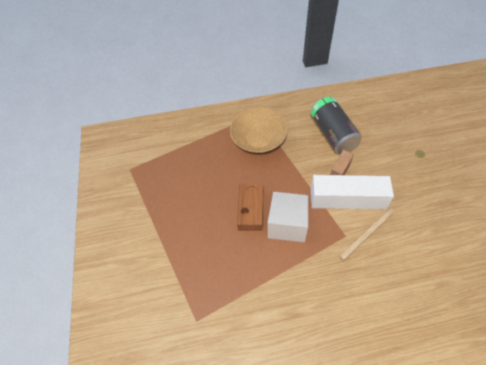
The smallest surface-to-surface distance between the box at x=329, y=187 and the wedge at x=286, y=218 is 7 mm.
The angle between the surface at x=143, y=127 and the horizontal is 0°.
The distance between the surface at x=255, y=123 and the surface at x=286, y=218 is 273 mm.
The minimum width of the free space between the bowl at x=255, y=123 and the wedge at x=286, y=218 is 87 mm.
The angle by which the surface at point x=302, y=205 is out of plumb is 56°.
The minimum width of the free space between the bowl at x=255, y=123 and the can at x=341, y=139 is 66 mm.
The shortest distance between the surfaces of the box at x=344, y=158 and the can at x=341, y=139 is 12 mm.
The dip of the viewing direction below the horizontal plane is 59°.
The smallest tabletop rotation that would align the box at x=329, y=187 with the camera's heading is 82°.
